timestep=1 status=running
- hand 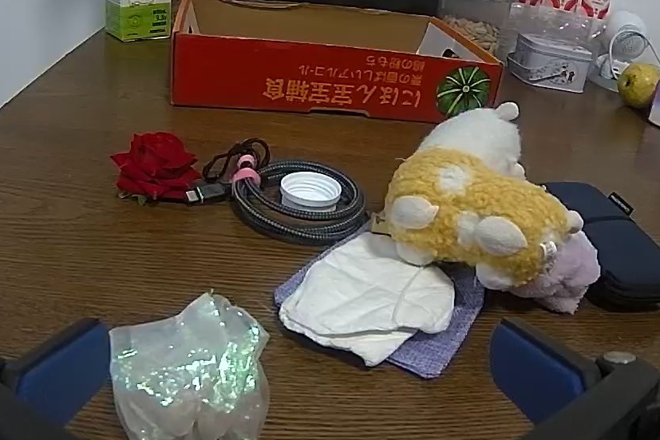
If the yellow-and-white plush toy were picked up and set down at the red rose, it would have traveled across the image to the left.
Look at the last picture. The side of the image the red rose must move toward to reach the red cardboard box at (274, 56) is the right.
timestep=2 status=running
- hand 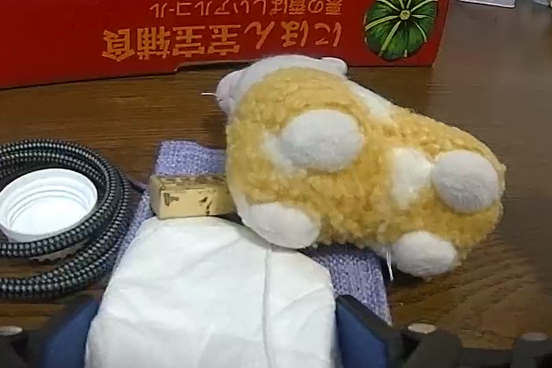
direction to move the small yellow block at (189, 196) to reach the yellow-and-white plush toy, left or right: right
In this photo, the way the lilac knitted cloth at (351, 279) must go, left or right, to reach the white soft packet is left.
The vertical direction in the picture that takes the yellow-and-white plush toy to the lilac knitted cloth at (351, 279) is down.
